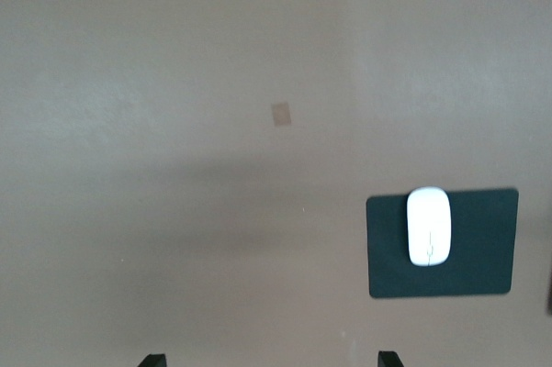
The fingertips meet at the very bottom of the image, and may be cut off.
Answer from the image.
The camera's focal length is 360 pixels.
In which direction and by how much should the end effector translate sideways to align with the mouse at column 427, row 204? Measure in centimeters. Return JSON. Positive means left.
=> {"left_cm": -18.8}
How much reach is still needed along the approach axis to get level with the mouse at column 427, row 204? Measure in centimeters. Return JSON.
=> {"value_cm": 32.8}
